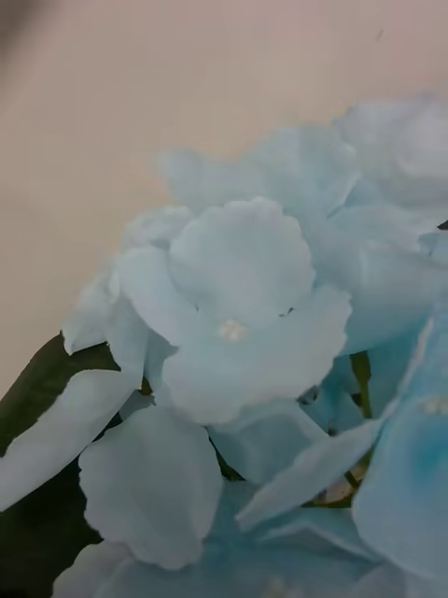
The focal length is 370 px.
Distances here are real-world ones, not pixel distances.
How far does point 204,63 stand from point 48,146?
75 millimetres

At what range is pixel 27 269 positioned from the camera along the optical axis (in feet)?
0.473

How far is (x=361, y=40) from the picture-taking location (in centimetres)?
16.5

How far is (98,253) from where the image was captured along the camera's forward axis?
14.8 cm

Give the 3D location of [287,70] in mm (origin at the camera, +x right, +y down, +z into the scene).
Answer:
(29, -101, 161)

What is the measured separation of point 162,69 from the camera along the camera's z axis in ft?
0.508

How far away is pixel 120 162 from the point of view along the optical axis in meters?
0.151

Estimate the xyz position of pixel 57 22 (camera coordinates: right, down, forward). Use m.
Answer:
(-0.069, -0.116, 0.152)

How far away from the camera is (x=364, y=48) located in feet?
0.541

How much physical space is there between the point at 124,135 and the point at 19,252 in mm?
64

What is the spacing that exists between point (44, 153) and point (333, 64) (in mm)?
132

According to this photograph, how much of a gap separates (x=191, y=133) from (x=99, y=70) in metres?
0.047

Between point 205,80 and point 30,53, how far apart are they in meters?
0.073

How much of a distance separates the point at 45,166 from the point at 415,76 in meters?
0.169

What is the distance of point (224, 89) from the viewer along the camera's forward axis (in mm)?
157

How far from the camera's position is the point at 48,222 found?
0.480 feet

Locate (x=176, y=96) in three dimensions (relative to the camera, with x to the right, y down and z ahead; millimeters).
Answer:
(-19, -86, 155)

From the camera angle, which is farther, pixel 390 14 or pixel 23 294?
pixel 390 14

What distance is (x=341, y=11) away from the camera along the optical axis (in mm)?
165
